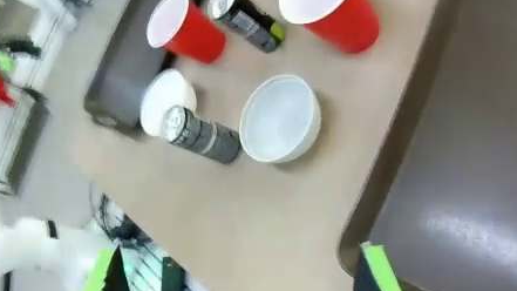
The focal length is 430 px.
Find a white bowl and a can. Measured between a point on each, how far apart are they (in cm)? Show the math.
White bowl: at (279, 126), depth ≈ 57.7 cm
Can: at (230, 6), depth ≈ 54.7 cm
Gap in the image plane ≈ 17.2 cm
Depth gap = 57.7 - 54.7 = 3.0 cm
Straight-line distance = √(gap in the image plane² + depth gap²) = √(17.2² + 3.0²) = 17.5 cm
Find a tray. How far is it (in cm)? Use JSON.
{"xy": [482, 202], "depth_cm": 35.8}
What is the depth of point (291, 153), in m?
0.495
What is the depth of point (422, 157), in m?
0.418
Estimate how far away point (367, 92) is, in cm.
49.7
